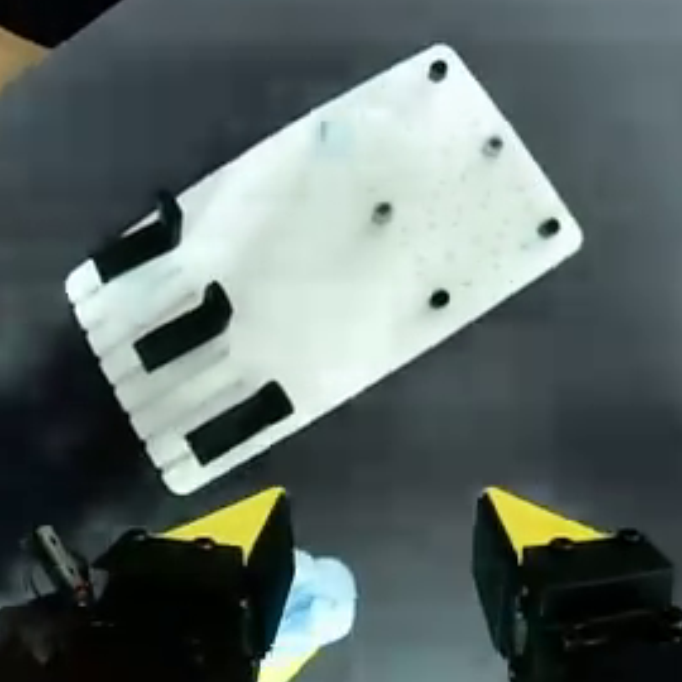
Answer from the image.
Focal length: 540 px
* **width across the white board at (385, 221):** 16 cm
